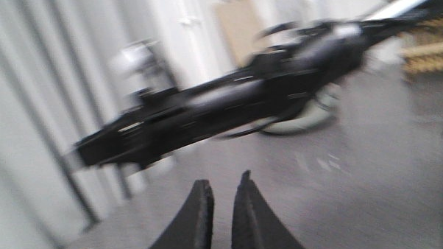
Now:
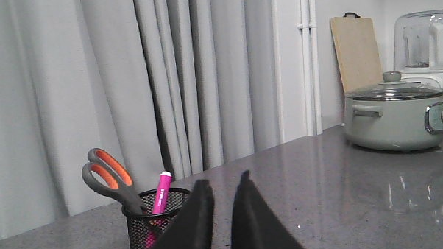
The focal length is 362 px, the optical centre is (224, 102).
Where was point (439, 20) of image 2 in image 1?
out of view
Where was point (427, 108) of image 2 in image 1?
hidden
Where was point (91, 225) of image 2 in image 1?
out of view
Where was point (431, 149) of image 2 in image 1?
[328, 122]
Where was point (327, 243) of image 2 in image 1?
out of view
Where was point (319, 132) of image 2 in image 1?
hidden
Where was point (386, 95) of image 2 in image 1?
hidden
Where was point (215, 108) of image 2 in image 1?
hidden
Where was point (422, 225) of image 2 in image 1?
[334, 216]
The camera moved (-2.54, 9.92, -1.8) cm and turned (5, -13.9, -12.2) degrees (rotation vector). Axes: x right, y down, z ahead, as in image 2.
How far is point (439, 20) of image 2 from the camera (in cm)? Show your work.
In image 1: out of view, so can't triangulate
Depth ≈ 114.0 cm
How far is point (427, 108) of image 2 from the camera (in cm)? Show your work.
In image 1: hidden, so can't triangulate
Depth ≈ 82.5 cm
